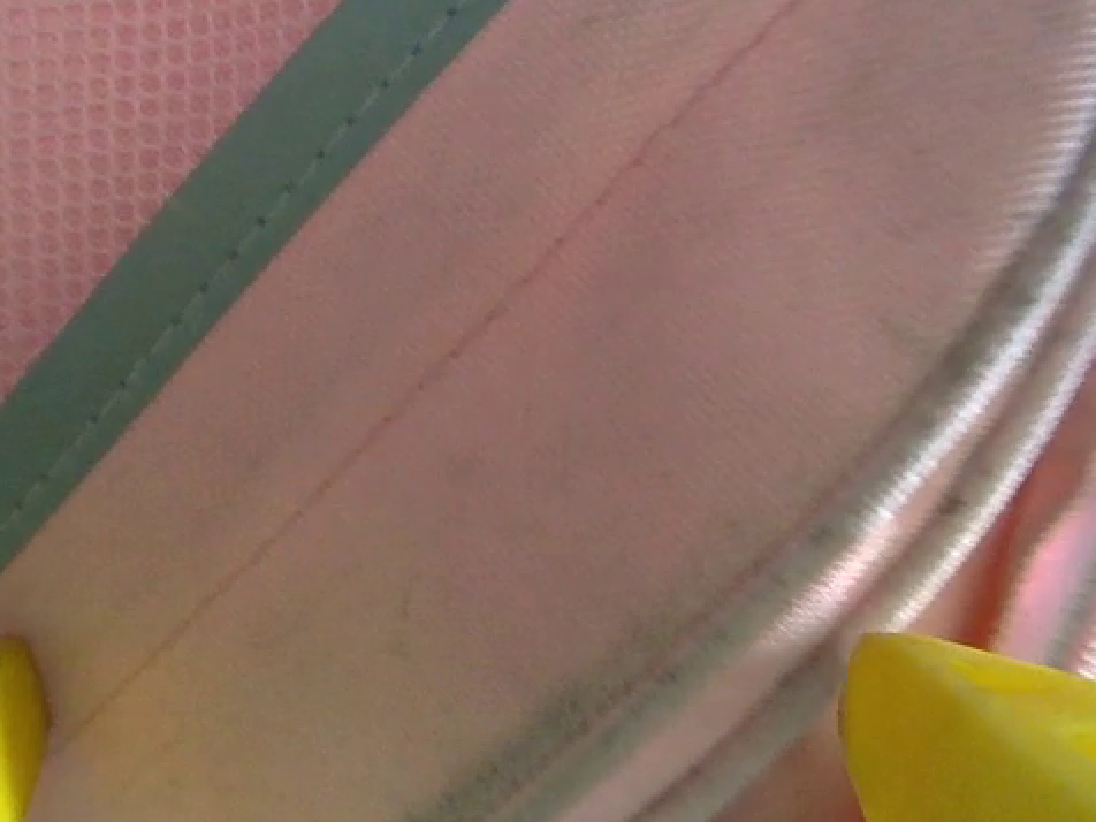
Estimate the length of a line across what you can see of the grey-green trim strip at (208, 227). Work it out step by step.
Actual size ≈ 1.1 cm
Endpoints: (172, 195), (256, 271)
Size in the image = √((256 - 172)² + (271 - 195)²) = 113 px
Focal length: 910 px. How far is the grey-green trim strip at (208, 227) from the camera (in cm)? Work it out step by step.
Distance = focal length · actual size / size in the image = 910 · 1.1 / 113 = 8.9 cm
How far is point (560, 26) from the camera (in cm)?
8.7
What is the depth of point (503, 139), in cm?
8.8
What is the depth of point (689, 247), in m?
0.089
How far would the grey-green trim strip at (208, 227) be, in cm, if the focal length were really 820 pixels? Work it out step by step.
Distance = focal length · actual size / size in the image = 820 · 1.1 / 113 = 8.0 cm
